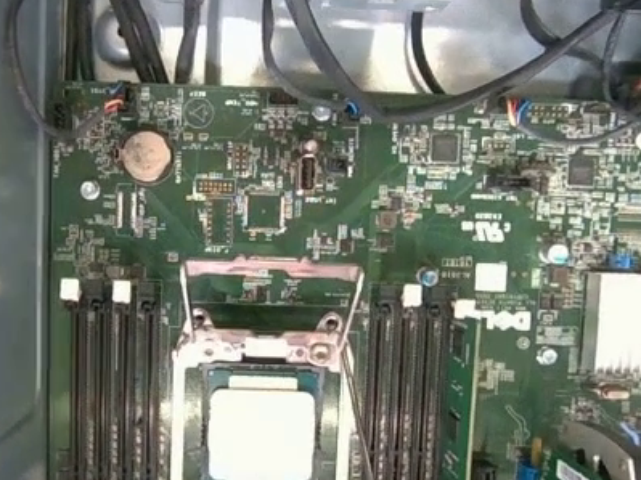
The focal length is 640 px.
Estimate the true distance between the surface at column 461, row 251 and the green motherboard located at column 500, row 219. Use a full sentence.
Going straight from the surface at column 461, row 251 to the green motherboard located at column 500, row 219 covers 2.1 centimetres.
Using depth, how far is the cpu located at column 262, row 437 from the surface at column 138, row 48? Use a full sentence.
The vector from the cpu located at column 262, row 437 to the surface at column 138, row 48 has a length of 17.3 centimetres.
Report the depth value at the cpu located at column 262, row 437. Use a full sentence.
The cpu located at column 262, row 437 sits 26.0 centimetres from the camera.
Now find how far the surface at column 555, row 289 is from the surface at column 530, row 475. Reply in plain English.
Straight-line distance, the surface at column 530, row 475 to the surface at column 555, row 289: 8.0 centimetres.
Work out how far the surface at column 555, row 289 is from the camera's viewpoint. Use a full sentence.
In this image, the depth of the surface at column 555, row 289 is roughly 28.1 centimetres.
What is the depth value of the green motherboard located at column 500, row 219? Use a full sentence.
The z-distance from the camera to the green motherboard located at column 500, row 219 is 27.8 centimetres.
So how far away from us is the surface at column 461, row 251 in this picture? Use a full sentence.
The camera's distance to the surface at column 461, row 251 comes out to 27.7 centimetres.
